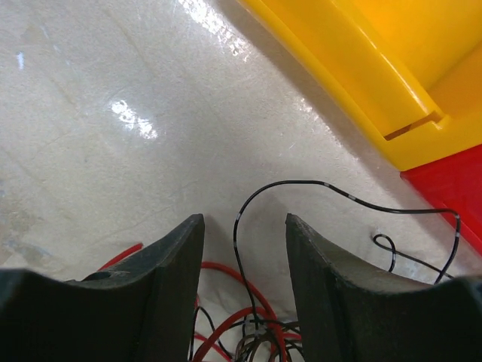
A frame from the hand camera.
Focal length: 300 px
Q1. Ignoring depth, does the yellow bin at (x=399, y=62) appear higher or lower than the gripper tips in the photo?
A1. Higher.

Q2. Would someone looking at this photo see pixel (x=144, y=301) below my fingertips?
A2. Yes.

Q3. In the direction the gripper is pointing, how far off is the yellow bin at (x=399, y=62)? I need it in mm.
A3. 13 millimeters.

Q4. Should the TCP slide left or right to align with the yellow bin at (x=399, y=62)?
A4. Right.

